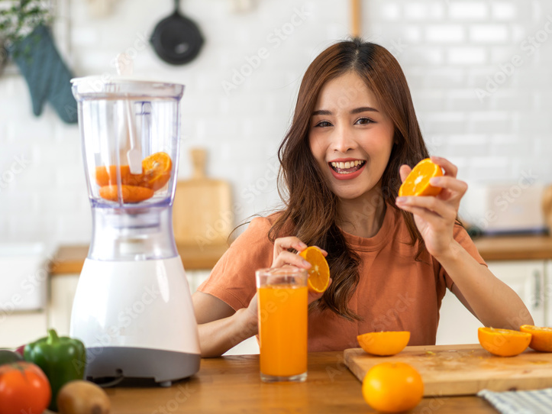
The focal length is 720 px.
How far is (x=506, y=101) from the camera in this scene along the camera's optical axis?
328cm

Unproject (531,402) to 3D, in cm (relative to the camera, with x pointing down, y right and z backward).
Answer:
(27, 35, -98)

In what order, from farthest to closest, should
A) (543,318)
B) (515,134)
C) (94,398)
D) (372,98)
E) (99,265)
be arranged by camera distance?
(515,134) → (543,318) → (372,98) → (99,265) → (94,398)

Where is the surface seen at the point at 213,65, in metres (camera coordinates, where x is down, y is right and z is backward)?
(-0.62, -0.27, -3.13)

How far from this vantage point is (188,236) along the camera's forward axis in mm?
3070

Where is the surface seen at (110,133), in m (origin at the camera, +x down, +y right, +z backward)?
(-0.12, -0.27, -1.20)

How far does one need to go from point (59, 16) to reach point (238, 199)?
42.4 inches

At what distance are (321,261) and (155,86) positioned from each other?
41 centimetres

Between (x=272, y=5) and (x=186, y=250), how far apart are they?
114cm

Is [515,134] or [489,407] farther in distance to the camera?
[515,134]

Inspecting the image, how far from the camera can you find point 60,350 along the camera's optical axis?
3.32 feet

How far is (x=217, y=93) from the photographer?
10.3 feet

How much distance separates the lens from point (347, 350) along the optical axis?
1.26 m

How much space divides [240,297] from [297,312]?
45 cm

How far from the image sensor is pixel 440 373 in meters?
1.08

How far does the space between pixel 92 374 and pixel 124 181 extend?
0.99 feet

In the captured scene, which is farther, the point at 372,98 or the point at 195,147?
the point at 195,147

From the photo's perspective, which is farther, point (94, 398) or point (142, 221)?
point (142, 221)

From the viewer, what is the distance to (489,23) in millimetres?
3241

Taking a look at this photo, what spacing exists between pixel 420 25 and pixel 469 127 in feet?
1.70

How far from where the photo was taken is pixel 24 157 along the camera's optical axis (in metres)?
3.09

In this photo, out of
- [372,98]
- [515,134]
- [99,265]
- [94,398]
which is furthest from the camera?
[515,134]

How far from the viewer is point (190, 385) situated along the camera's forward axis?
1144 millimetres
